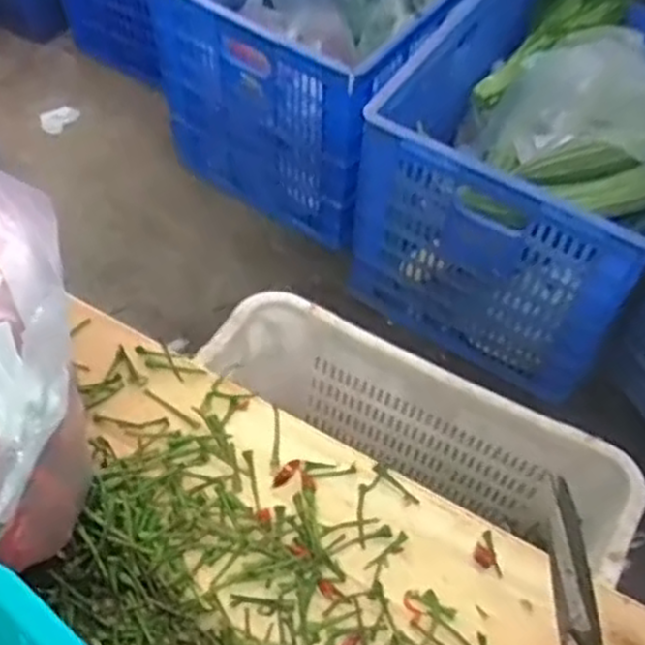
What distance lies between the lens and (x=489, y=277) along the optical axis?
1.320 m

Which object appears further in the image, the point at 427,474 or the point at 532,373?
the point at 532,373

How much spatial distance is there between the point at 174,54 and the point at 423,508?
50.82 inches

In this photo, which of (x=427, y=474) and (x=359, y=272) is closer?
(x=427, y=474)

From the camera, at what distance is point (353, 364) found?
116.1 cm

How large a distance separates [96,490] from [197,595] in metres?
0.087

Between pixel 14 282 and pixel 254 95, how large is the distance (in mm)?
1147

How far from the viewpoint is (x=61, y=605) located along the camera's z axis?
408 mm

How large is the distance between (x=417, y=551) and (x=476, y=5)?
124.6 centimetres

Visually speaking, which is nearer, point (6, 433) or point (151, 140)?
point (6, 433)

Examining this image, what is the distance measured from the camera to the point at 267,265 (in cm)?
151.9

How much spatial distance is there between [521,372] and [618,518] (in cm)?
45.9

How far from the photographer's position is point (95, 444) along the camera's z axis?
47.3 cm

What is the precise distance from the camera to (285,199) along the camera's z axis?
160.0cm

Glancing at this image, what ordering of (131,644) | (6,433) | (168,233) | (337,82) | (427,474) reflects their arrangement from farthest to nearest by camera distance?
1. (168,233)
2. (337,82)
3. (427,474)
4. (131,644)
5. (6,433)

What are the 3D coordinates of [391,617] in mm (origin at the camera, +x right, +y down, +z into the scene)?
(39, 167, 424)

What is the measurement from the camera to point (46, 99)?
198.8cm

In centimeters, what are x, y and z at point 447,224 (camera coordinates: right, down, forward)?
(19.8, -15.1, 129.0)

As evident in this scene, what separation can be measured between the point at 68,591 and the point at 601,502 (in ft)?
2.609

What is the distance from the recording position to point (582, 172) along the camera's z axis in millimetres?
1301

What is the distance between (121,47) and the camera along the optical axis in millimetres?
1909

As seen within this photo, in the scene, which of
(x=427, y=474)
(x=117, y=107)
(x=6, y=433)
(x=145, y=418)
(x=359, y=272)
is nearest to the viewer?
(x=6, y=433)

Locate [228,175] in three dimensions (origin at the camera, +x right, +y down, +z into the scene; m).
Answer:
(-0.199, -0.298, 1.666)
